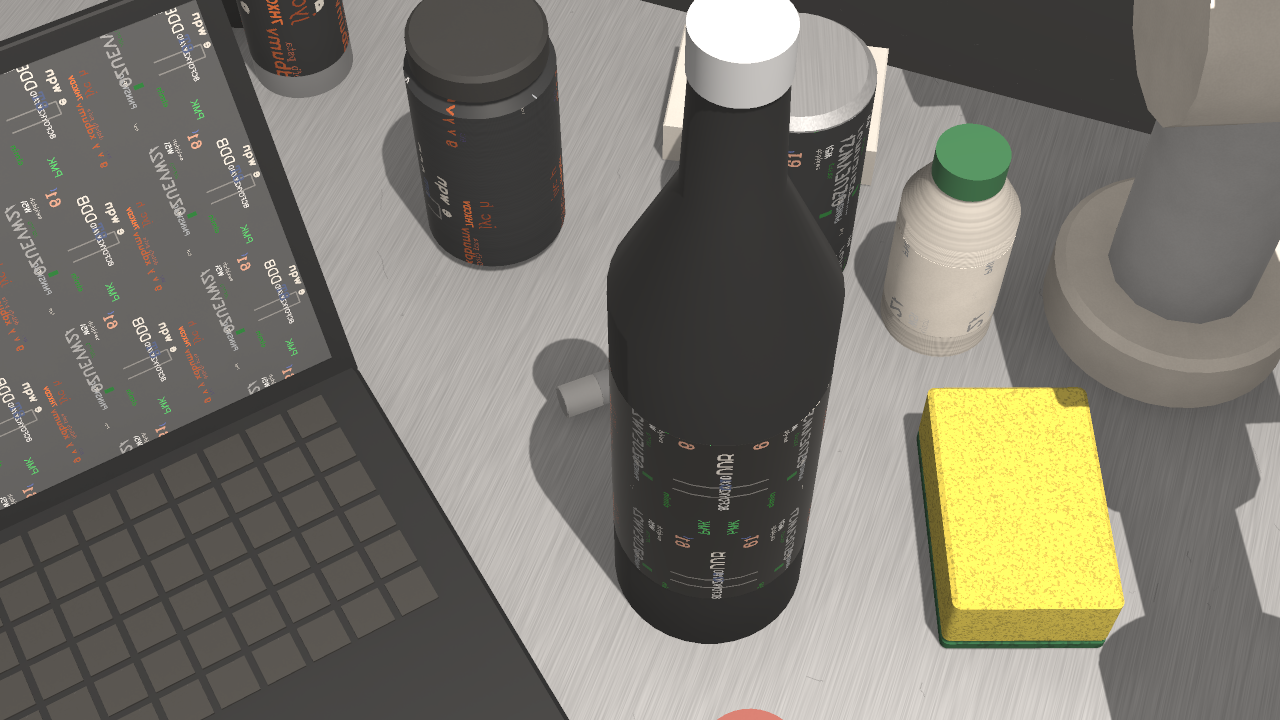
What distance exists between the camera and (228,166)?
2.187ft

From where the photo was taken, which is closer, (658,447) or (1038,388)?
(658,447)

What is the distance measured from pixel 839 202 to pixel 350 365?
22.1 cm

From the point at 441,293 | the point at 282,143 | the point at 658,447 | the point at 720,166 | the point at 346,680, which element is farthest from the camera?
the point at 282,143

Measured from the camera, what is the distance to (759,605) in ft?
2.154

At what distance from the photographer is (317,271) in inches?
27.79

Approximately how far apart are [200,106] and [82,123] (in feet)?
0.145

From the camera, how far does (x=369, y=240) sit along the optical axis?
78.9cm

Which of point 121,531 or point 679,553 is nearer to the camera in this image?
point 679,553

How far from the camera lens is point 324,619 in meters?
0.666

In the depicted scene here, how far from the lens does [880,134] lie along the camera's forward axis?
825mm

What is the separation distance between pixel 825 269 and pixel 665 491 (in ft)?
0.349

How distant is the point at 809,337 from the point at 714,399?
35 millimetres

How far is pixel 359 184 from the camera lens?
0.808 meters

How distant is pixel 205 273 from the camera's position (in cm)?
68.2

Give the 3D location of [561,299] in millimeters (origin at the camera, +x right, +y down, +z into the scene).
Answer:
(-36, -27, 770)

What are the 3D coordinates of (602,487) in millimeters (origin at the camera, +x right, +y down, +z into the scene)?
(-16, 54, 714)

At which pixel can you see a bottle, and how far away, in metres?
[721, 346], 0.513 metres
